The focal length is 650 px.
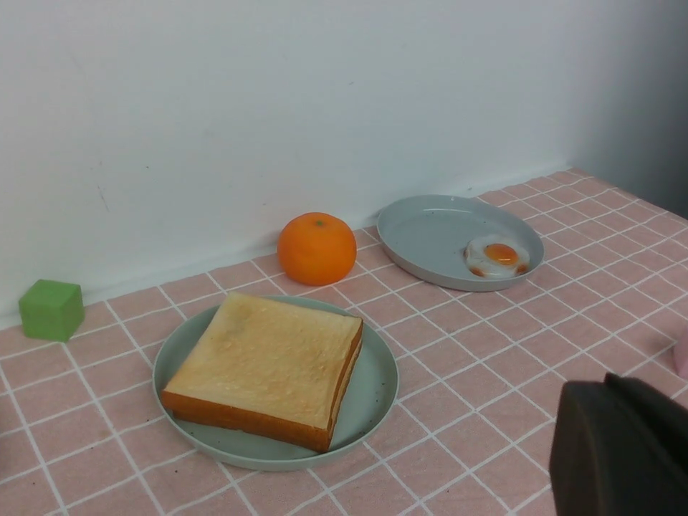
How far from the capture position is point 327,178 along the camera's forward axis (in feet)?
2.21

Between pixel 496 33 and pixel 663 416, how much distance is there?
685 millimetres

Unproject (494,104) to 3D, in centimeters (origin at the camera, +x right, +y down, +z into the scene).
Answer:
(18.0, -18.4, 77.7)

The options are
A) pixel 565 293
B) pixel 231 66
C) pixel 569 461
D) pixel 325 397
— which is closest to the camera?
pixel 569 461

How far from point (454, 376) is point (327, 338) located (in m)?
0.13

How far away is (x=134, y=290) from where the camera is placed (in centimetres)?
59.2

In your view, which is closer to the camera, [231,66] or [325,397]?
[325,397]

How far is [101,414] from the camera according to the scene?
45.8cm

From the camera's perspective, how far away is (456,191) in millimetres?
819

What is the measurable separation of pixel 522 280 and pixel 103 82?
0.45 meters

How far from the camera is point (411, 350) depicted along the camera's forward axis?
56.7cm

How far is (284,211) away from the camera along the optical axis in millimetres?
660

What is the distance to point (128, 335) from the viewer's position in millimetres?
537

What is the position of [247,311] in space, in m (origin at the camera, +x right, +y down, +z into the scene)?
(-0.074, 0.041, 0.500)

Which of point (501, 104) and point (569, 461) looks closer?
point (569, 461)

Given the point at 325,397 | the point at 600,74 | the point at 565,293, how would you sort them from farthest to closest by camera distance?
the point at 600,74
the point at 565,293
the point at 325,397

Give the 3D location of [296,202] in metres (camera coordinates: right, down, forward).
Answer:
(-0.049, -0.057, 0.665)

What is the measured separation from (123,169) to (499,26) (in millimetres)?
435

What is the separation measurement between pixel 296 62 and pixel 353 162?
13.7cm

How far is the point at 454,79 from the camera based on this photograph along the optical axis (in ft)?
2.34

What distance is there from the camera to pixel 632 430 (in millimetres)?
97

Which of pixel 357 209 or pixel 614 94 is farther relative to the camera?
pixel 614 94

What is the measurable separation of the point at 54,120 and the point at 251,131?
0.17 metres
